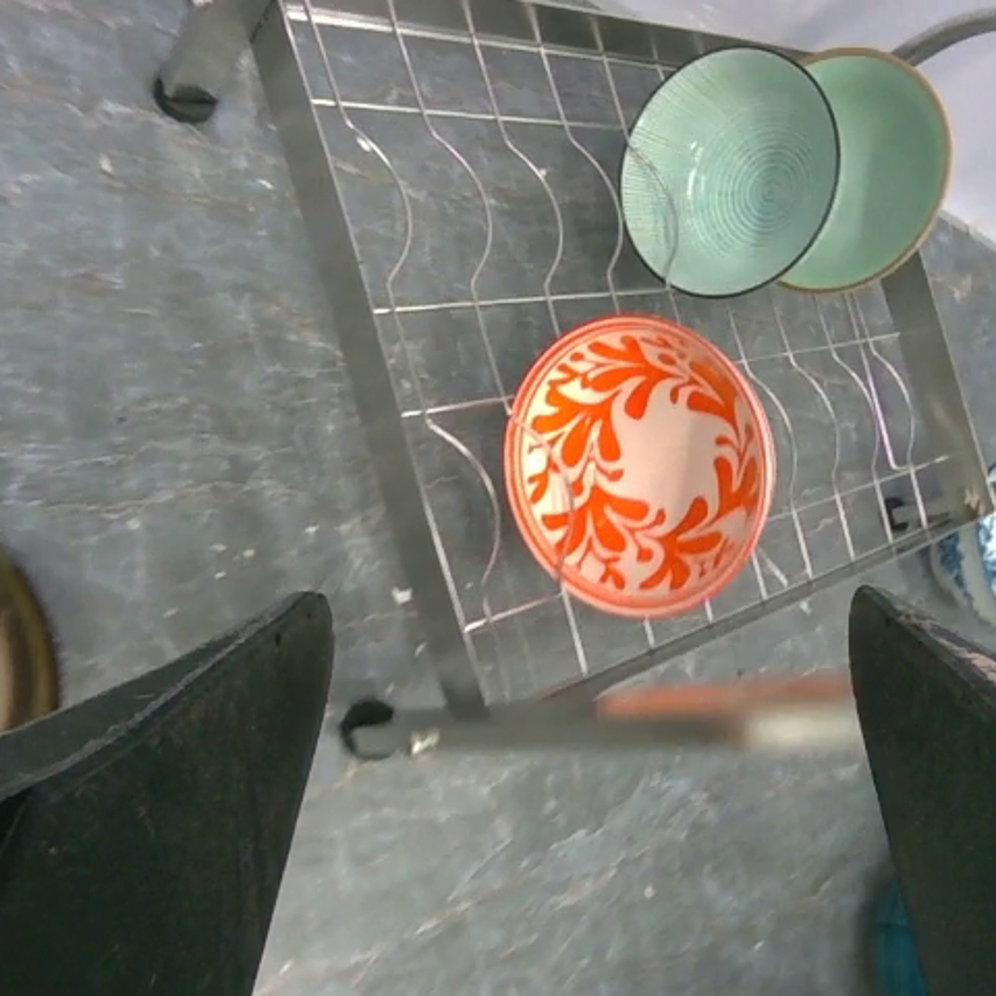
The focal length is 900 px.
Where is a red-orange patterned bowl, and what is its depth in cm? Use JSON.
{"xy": [640, 434], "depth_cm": 36.4}
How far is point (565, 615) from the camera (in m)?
0.419
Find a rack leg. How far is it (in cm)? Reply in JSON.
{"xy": [189, 94], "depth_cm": 34.8}
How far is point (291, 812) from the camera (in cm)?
12.8
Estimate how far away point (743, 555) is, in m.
0.343
